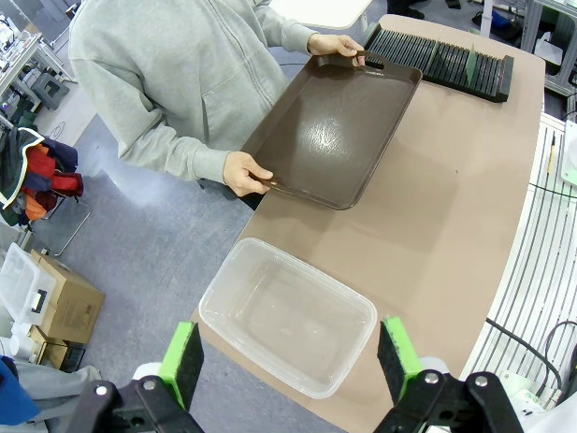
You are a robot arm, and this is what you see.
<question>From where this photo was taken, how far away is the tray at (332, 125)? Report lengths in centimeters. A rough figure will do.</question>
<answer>71 cm.</answer>
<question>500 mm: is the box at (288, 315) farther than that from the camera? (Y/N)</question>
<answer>Y.</answer>
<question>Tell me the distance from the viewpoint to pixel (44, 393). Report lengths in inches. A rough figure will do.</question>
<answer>50 in.</answer>
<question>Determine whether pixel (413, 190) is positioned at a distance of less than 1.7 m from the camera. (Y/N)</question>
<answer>Y.</answer>
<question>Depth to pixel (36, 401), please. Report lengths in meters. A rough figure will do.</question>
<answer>1.22 m.</answer>
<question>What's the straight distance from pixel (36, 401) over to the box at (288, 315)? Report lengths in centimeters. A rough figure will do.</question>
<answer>160 cm.</answer>
